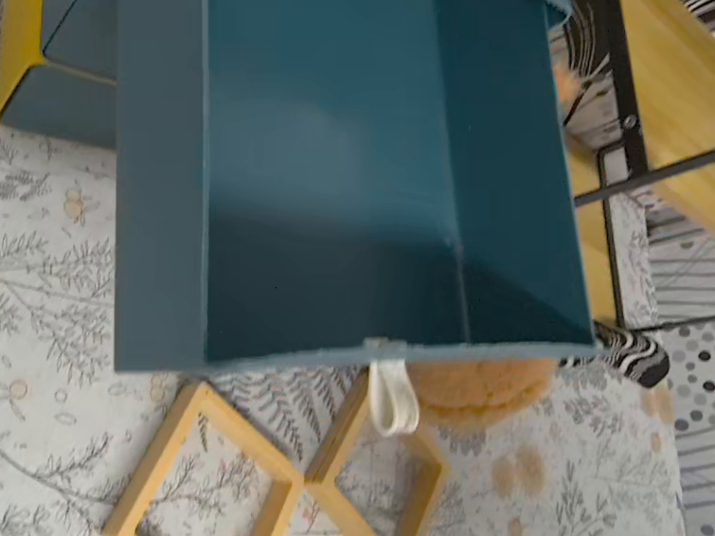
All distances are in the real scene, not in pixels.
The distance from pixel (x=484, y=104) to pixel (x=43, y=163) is 0.237 m.
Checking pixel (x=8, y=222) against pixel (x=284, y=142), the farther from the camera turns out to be pixel (x=8, y=222).
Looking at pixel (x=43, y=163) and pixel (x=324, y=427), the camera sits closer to pixel (x=43, y=163).
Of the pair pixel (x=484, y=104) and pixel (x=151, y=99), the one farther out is pixel (x=484, y=104).
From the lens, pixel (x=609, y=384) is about 0.739 m away.
